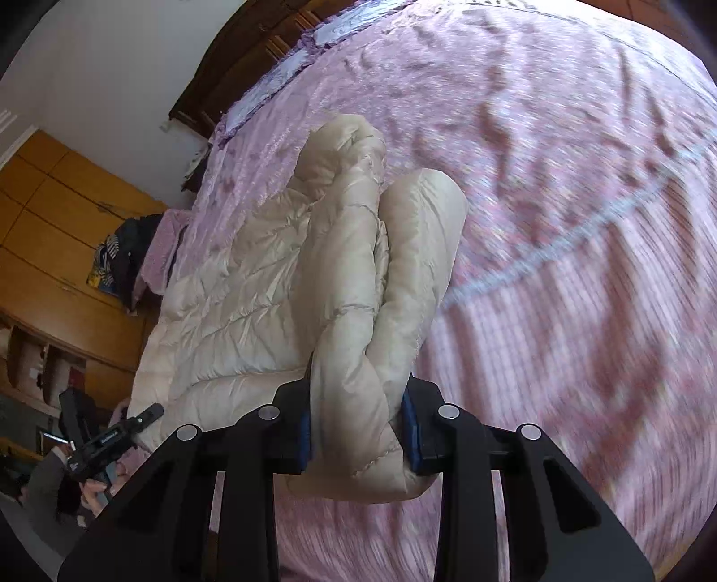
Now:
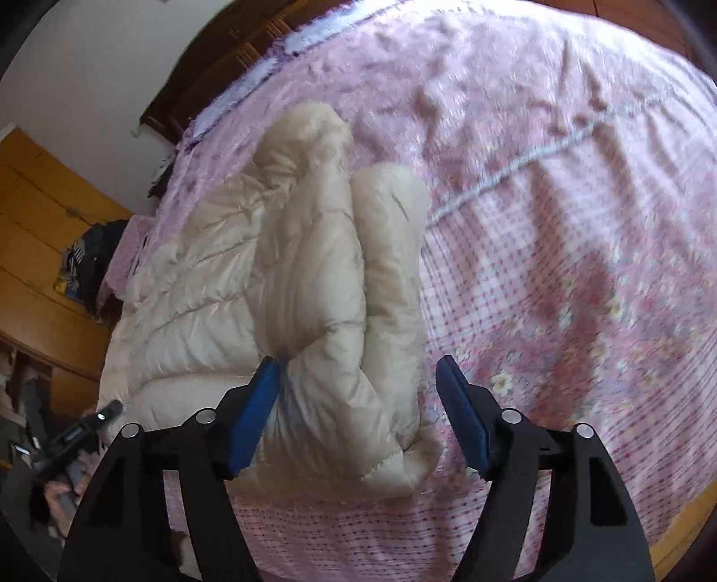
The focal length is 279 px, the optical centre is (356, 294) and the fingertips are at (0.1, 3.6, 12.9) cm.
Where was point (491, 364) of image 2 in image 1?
[553, 429]
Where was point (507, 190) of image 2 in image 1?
[586, 254]
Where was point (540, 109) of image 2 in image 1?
[612, 147]
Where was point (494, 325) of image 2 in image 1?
[561, 397]
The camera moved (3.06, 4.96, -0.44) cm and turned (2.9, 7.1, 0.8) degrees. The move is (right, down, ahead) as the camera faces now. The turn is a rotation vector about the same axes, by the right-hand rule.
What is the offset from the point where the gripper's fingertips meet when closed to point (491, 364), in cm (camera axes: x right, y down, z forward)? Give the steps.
Match in image 1: (553, 429)
Lens distortion: too large to triangulate
Depth by eye ~ 13.2 cm
Right of the camera ~ 7.2 cm
Down from the camera ~ 3.7 cm
From the fingertips = (right, down, depth) - fingertips = (7.2, 3.7, 13.2) - (0.1, 3.6, 12.9) = (7.1, 0.1, 0.3) cm
Would closing now pinch that exact spot? no
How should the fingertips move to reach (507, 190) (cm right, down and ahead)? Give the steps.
Match in image 1: (586, 254)
Lens distortion: too large to triangulate
Depth by eye ~ 16.3 cm
Right of the camera ~ 10.5 cm
Down from the camera ~ -7.2 cm
From the fingertips = (right, down, depth) - fingertips = (10.5, -7.2, 16.3) - (0.1, 3.6, 12.9) = (10.4, -10.8, 3.4) cm
Would closing now pinch that exact spot? no
